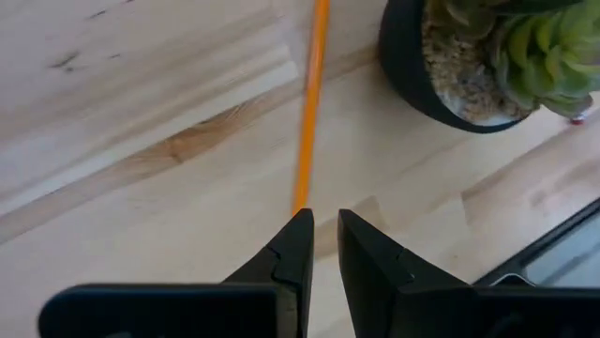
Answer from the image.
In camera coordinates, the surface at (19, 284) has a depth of one hundred fifty-nine millimetres.
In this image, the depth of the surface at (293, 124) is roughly one hundred eighty-four millimetres.
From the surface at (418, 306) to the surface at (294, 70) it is one hundred fifty-seven millimetres.
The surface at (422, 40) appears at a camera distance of one hundred thirty-one millimetres.
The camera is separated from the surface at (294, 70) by one hundred eighty millimetres.
